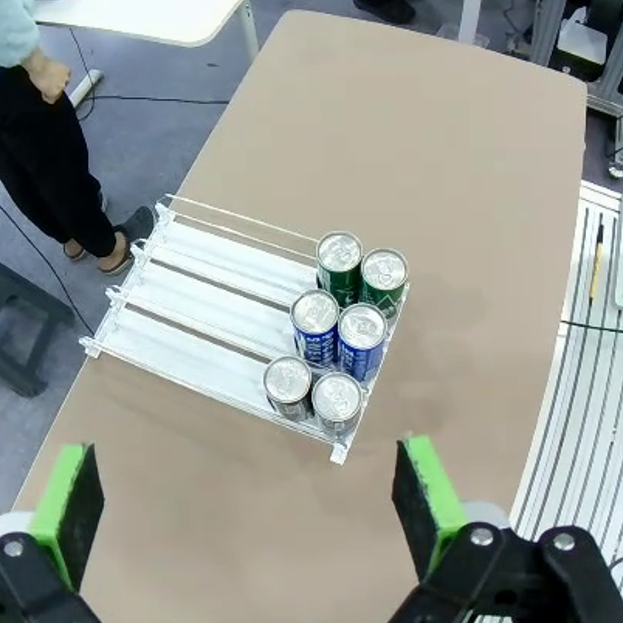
(1) Can I get the width of the blue Pocari Sweat can at pixel (316, 310)? Roughly is fine.
Solution: Around 0.04 metres.
(2) Estimate how far the green can at pixel (337, 253) lies from the blue Pocari Sweat can at pixel (316, 310) in the physical scene. Roughly is fine.
Solution: Around 0.07 metres.
(3) Need depth of the blue Pocari Sweat can at pixel (316, 310) from the camera. Roughly is fine.
Solution: Around 0.59 metres.
